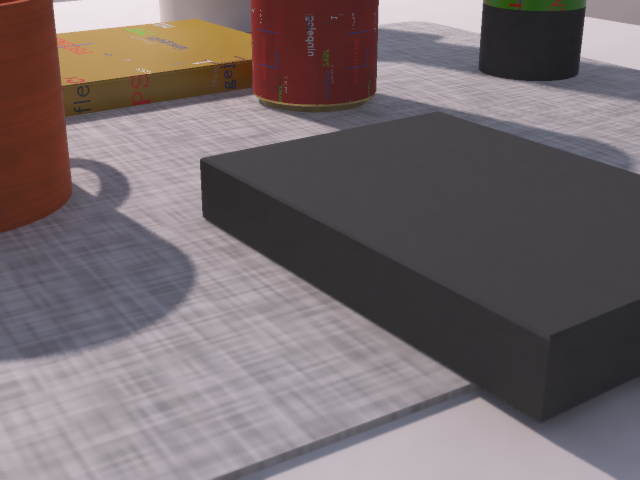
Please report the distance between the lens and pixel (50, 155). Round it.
13in
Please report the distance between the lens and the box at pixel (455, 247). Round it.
10in
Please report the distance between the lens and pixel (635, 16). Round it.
32in
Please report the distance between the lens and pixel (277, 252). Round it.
12in
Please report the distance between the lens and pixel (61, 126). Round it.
13in
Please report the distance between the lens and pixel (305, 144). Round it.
13in
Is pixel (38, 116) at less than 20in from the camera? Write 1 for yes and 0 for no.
1
